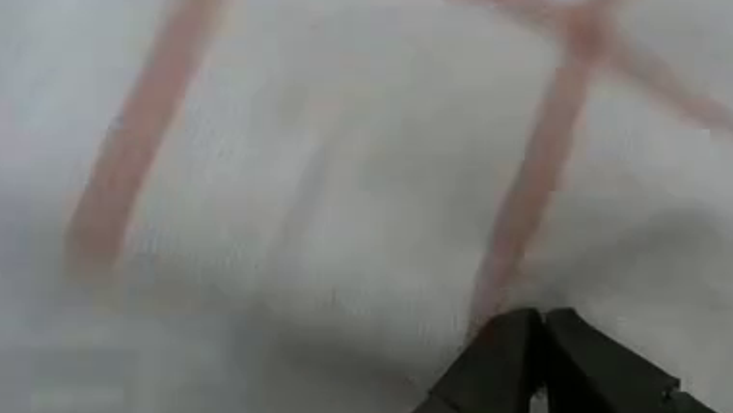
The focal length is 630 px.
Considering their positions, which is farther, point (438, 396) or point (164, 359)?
point (164, 359)

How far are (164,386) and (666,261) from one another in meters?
0.09

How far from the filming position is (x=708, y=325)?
110 millimetres

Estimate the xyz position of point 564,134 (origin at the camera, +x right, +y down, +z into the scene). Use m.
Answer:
(0.035, -0.013, 0.108)

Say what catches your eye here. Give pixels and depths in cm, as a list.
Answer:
- top cloth (502, 276): 10.8 cm

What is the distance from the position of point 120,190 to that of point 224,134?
0.02 metres

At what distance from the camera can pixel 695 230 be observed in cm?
10.8

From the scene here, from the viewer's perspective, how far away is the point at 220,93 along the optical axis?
10.4 centimetres

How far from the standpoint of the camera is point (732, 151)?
11.0cm

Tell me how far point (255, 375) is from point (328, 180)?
0.03m

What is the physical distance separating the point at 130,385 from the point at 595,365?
0.231 ft

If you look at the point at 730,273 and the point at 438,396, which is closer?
the point at 438,396

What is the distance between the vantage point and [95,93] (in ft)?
0.33

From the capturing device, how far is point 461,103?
10.9 cm

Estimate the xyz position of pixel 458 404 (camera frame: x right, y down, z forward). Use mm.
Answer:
(10, 22, 69)

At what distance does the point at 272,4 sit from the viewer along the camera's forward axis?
10.7cm

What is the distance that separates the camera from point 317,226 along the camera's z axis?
0.340 ft
